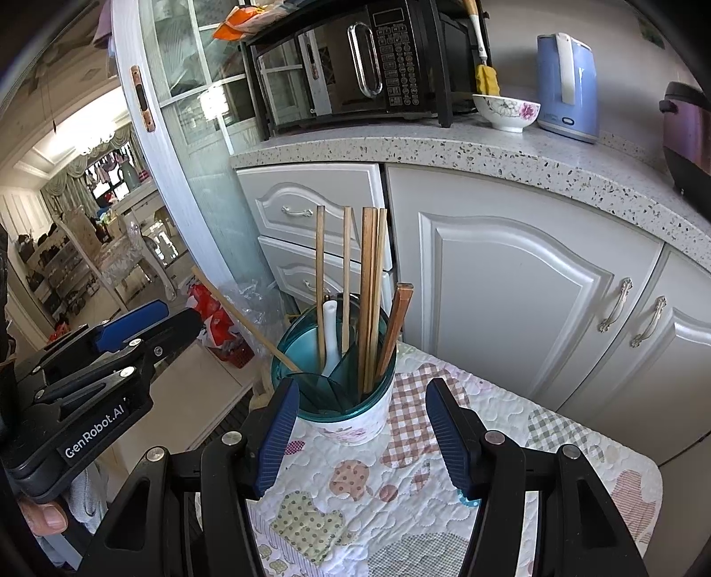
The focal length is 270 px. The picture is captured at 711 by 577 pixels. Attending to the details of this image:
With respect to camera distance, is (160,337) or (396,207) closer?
(160,337)

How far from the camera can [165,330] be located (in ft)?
0.394

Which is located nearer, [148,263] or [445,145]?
[445,145]

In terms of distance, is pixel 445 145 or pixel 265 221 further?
pixel 265 221

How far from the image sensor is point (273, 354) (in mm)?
259

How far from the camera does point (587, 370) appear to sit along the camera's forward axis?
1.225 feet

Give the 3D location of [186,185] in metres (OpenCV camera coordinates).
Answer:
(-0.447, -0.338, 0.552)

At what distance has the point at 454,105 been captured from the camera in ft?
1.258

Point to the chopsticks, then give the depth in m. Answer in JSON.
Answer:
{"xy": [368, 284], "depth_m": 0.242}

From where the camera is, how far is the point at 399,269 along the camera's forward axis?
548 millimetres

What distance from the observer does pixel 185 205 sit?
575 mm

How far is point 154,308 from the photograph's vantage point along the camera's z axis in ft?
0.495

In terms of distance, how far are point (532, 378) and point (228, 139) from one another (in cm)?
98.2

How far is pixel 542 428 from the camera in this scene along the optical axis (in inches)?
10.38

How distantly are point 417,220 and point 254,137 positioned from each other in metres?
0.615

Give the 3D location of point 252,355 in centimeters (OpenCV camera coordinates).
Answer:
(-45.8, 17.2, 111.1)

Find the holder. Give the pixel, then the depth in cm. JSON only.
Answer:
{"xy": [350, 421], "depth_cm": 22.1}

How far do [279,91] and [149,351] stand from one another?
2.314ft

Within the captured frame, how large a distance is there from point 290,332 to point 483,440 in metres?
0.234
